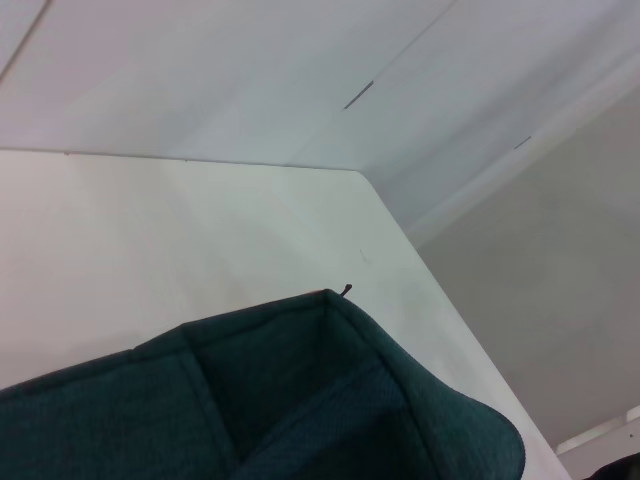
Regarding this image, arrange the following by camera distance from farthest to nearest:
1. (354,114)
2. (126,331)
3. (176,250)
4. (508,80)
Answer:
(508,80) > (354,114) > (176,250) > (126,331)

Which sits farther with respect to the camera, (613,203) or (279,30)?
(613,203)

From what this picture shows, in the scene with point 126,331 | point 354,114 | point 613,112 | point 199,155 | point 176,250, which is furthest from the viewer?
point 613,112

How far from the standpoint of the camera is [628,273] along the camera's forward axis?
1426mm

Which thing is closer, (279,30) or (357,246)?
(279,30)

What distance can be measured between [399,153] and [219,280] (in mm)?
475

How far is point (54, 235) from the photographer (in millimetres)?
429

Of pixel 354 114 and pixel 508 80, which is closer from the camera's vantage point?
pixel 354 114

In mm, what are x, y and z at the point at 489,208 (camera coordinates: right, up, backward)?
(442, 86, -1538)

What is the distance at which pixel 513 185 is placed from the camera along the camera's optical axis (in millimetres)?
1509

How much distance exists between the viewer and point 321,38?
528 mm

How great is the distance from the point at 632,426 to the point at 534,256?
0.449m

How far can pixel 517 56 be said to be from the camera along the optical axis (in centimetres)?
80.4

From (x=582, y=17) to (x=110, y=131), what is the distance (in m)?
0.629

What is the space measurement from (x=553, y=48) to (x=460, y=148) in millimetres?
247

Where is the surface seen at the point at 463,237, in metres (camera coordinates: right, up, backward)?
(0.385, 0.013, -1.573)

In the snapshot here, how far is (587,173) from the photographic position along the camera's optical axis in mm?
1437

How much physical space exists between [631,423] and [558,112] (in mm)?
764

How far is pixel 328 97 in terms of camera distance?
2.084 feet

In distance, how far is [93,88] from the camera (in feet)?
1.417

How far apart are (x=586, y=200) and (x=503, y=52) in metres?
0.798

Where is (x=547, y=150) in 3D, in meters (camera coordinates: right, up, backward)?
(0.550, 0.218, -1.447)

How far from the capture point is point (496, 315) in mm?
1561
